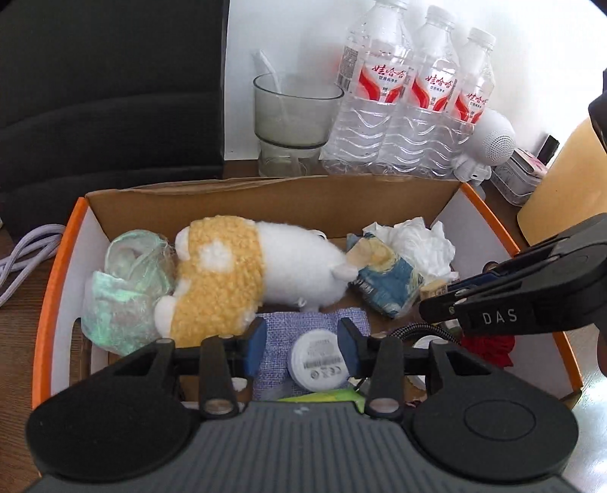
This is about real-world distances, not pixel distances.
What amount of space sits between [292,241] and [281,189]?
1.61 inches

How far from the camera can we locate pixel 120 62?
0.120 meters

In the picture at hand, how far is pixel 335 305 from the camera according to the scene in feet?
0.675

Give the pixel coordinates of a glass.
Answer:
[292,109]

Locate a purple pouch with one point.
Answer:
[288,326]

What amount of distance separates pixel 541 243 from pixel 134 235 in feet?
0.865

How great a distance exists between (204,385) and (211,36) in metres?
0.174

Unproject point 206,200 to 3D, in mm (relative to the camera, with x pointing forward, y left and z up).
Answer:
(188, 67, 37)

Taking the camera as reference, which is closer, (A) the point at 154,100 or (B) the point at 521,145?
(A) the point at 154,100

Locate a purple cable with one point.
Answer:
(26, 250)

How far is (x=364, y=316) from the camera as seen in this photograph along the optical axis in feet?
0.645

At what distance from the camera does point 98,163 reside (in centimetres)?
17.1

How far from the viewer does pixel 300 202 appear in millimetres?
210

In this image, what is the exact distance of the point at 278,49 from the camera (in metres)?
0.232

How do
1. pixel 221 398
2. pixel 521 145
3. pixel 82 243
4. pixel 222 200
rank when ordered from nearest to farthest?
pixel 221 398
pixel 82 243
pixel 222 200
pixel 521 145

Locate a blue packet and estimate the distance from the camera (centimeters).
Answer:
(387, 280), 20.8 centimeters

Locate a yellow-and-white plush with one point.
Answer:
(235,277)

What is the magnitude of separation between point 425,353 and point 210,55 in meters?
0.189

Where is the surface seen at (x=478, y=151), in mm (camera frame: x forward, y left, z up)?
(309, -236, 137)

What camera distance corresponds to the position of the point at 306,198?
20.9cm

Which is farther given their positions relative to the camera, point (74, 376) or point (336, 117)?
point (336, 117)

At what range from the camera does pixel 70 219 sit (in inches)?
5.30

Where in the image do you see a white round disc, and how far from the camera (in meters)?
[318, 364], 0.160 meters
